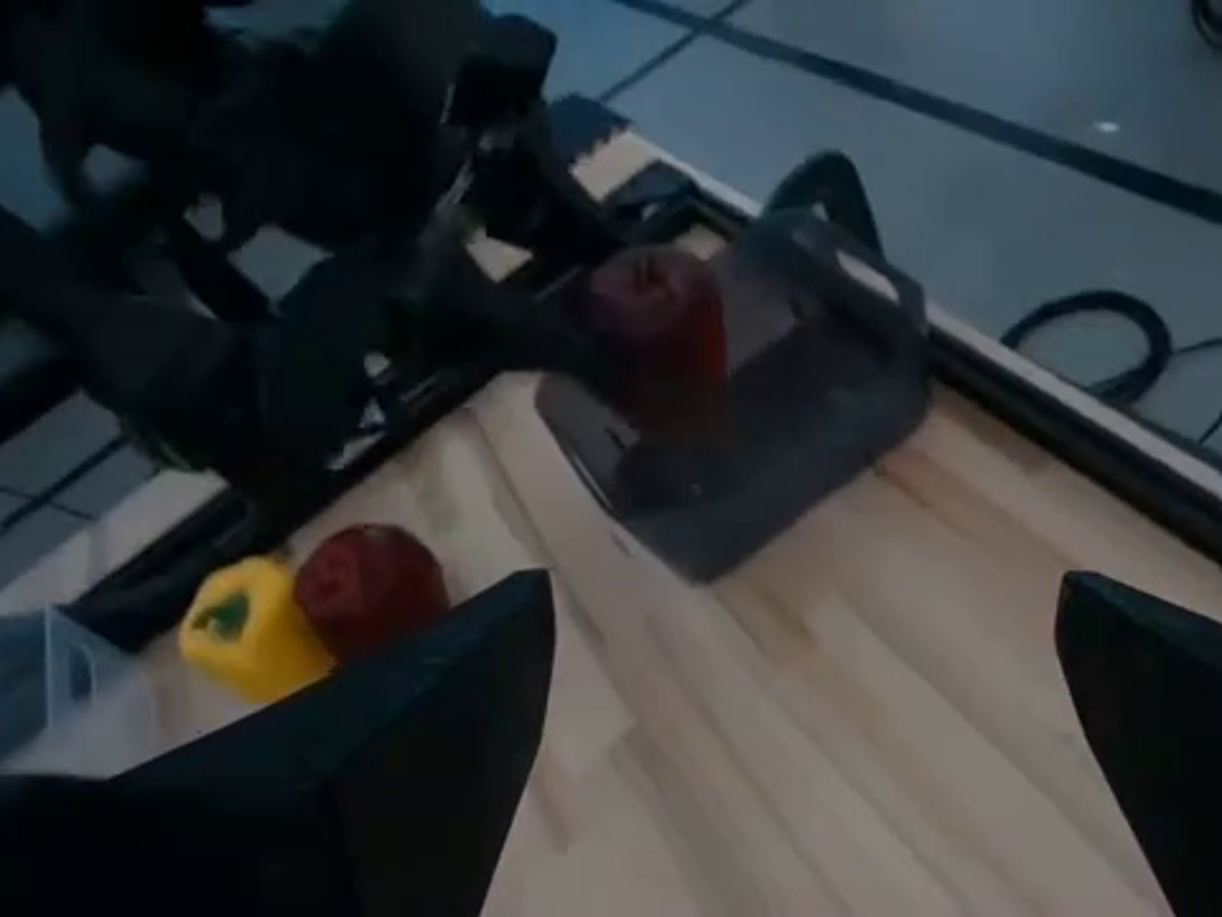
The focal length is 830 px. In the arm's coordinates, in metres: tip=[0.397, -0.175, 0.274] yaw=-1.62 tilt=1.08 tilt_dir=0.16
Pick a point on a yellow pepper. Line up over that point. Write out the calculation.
Yellow pepper: pixel (248, 638)
Spot straight below the gripper: below the picture
Gap right in the picture ≈ -0.373 m
Gap up in the picture ≈ 0.154 m
Picture right, in the arm's axes = (cos(yaw), sin(yaw)) = (cos(-1.62), sin(-1.62)) = (-0.049, -0.999)
Picture up, in the arm's axes = (-sin(yaw), cos(yaw)) = (0.999, -0.049)
Move = gap right · picture right + gap up · picture up = -0.373 · (-0.049, -0.999) + 0.154 · (0.999, -0.049) = (0.172, 0.365) m
Goal = tip + move = (0.397, -0.175) + (0.172, 0.365) = (0.569, 0.190) m
Distance to move = √(0.172² + 0.365²) = 0.403 m
Already lined up (within 0.02 m)? 0.403 ≥ 0.02, so no
